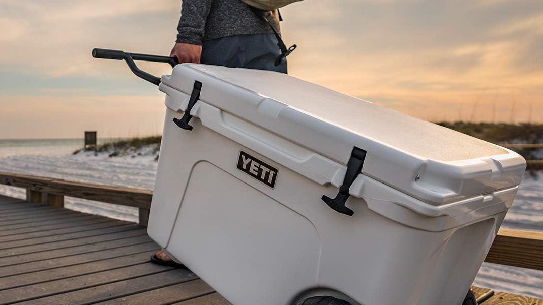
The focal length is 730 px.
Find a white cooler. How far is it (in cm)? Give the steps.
Pixel: (339, 240)
Opposite edges: (164, 149), (481, 261)
Span in the image = sqrt((481 - 164)^2 + (261 - 149)^2) = 336 px
Physical span ≈ 74.0 cm
Depth = focal length * physical span / span in the image = 730 * 74.0 / 336 = 160.8 cm
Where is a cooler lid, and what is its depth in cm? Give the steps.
Pixel: (359, 127)
Opposite edges: (163, 75), (517, 184)
Span in the image = sqrt((517 - 163)^2 + (184 - 75)^2) = 370 px
Physical span ≈ 80.8 cm
Depth = focal length * physical span / span in the image = 730 * 80.8 / 370 = 159.4 cm
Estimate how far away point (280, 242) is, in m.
1.616
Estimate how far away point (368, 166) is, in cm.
145.1
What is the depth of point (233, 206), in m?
1.714
